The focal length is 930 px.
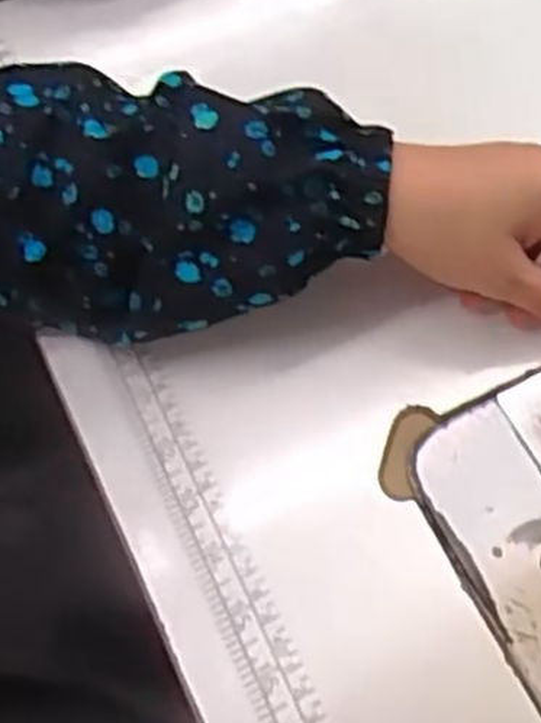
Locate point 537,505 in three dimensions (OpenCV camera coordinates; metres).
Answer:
(0.112, 0.061, 0.384)

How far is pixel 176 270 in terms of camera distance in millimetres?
387

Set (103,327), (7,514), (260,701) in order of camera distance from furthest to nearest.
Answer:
(7,514) → (103,327) → (260,701)

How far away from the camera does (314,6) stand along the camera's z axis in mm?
548

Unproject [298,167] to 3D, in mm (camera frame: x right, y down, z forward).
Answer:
(11, -77, 366)

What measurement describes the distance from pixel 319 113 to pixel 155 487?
0.167 m

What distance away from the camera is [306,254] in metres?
0.379

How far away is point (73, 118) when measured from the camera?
385mm

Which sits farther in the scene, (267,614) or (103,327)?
(103,327)

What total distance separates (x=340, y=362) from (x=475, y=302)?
2.72 inches

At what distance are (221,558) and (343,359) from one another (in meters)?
0.103

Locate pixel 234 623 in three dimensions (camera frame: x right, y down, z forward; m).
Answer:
(-0.012, 0.099, 0.370)

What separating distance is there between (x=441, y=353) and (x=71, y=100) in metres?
0.192

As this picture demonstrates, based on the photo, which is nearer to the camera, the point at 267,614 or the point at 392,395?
the point at 267,614

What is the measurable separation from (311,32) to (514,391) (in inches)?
10.48

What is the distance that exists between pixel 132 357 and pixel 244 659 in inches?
5.37

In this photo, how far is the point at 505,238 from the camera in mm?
384

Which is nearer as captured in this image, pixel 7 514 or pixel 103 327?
pixel 103 327

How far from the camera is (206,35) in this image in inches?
21.44

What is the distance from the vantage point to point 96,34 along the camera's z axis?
0.526 m

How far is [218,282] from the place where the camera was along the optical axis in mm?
384

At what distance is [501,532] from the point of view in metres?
0.381

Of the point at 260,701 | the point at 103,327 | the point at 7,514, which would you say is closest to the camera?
the point at 260,701
